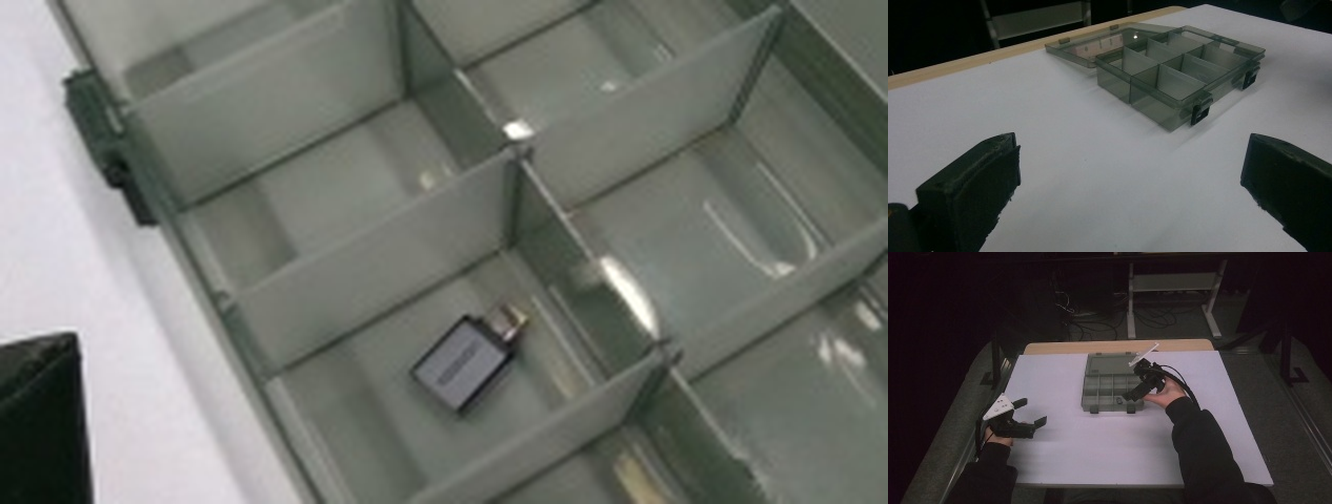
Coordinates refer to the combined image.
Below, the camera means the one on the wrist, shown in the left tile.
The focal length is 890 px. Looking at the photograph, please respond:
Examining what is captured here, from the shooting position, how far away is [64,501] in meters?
0.08

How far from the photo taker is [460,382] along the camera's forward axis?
189 millimetres

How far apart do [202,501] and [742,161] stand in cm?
14.7

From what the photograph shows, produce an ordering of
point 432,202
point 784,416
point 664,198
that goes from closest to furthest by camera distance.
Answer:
point 432,202 < point 784,416 < point 664,198

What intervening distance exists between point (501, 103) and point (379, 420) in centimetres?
8.5

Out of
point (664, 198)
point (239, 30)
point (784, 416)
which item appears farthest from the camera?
point (239, 30)

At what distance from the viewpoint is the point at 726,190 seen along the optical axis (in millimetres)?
212

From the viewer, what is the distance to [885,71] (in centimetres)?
22.3

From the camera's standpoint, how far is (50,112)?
23.2 centimetres

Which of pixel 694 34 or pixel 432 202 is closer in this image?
pixel 432 202

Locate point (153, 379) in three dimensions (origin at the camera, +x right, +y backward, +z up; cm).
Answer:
(-6.6, -20.0, -2.9)

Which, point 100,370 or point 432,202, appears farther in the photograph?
point 100,370

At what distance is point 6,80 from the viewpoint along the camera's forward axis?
23.7cm

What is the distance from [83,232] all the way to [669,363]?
0.14 metres

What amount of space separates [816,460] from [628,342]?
54 mm

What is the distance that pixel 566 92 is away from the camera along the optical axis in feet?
0.74

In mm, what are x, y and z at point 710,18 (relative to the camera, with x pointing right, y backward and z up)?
(68, -231, 59)

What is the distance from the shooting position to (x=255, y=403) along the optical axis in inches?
6.11

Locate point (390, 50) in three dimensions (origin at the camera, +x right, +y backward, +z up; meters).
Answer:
(-0.012, -0.207, 0.046)

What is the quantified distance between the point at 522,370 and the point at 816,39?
0.298 feet

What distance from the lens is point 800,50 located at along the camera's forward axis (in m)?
0.18
